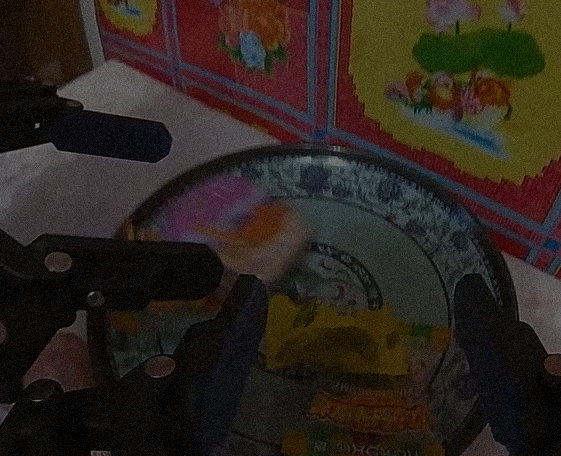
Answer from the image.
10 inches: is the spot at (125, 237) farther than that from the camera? No.
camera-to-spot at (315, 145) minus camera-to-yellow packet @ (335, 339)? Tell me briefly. By about 3 inches.
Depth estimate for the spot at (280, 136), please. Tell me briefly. Estimated at 11 inches.
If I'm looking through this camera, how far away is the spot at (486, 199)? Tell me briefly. 8 inches.
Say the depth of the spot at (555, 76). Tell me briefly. I'd say 5 inches.
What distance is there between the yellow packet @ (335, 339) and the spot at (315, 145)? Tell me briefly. roughly 5 inches
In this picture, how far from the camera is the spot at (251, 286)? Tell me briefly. 5 inches from the camera.
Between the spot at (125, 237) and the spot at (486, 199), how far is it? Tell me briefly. Around 7 inches.
